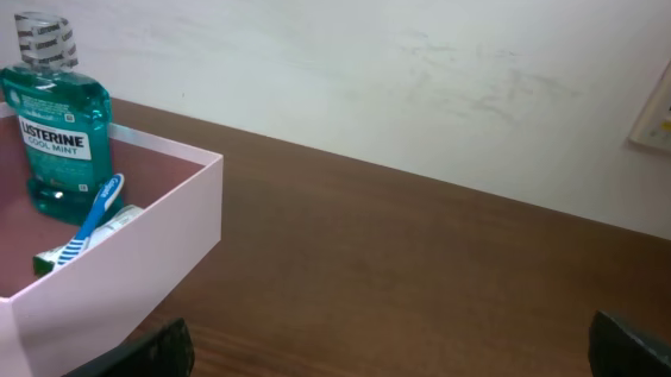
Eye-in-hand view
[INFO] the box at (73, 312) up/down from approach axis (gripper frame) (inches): down 3
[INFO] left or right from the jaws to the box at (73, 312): left
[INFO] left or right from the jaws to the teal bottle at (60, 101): left
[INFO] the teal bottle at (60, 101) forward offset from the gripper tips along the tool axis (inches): 9
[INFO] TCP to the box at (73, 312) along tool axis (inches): 4
